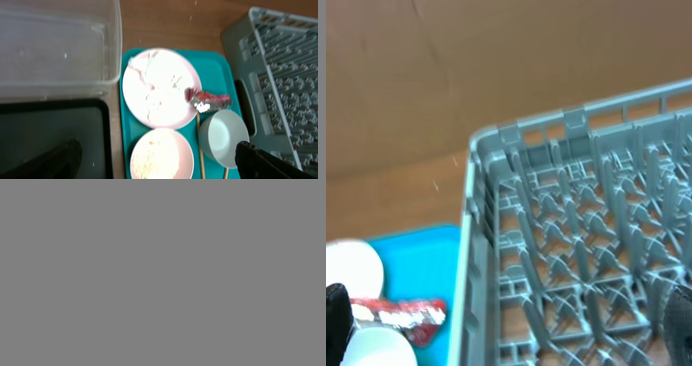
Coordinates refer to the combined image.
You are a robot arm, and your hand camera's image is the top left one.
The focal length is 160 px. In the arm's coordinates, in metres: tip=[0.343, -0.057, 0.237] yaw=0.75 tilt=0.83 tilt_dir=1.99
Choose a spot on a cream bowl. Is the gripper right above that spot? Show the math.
Cream bowl: at (161, 154)
Spot straight below the gripper: (116, 143)
Error right in the image ≈ 0.086 m
Error up in the image ≈ -0.019 m
Image right, in the arm's axes = (cos(yaw), sin(yaw)) = (cos(0.75), sin(0.75)) = (0.732, 0.682)
Image up, in the arm's axes = (-sin(yaw), cos(yaw)) = (-0.682, 0.732)
Move = error right × image right + error up × image up = 0.086 × (0.732, 0.682) + (-0.019) × (-0.682, 0.732) = (0.076, 0.045) m
Target = tip + move = (0.343, -0.057) + (0.076, 0.045) = (0.419, -0.012) m
Distance to move = √(0.076² + 0.045²) = 0.088 m
Lined up (within 0.02 m)? 0.088 ≥ 0.02, so no
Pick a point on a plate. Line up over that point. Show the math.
Plate: at (159, 87)
Spot straight below the gripper: (116, 143)
Error right in the image ≈ 0.083 m
Error up in the image ≈ 0.123 m
Image right, in the arm's axes = (cos(yaw), sin(yaw)) = (cos(0.75), sin(0.75)) = (0.732, 0.682)
Image up, in the arm's axes = (-sin(yaw), cos(yaw)) = (-0.682, 0.732)
Move = error right × image right + error up × image up = 0.083 × (0.732, 0.682) + 0.123 × (-0.682, 0.732) = (-0.023, 0.147) m
Target = tip + move = (0.343, -0.057) + (-0.023, 0.147) = (0.320, 0.090) m
Distance to move = √((-0.023)² + 0.147²) = 0.149 m
Lined up already (within 0.02 m)? 0.149 ≥ 0.02, so no
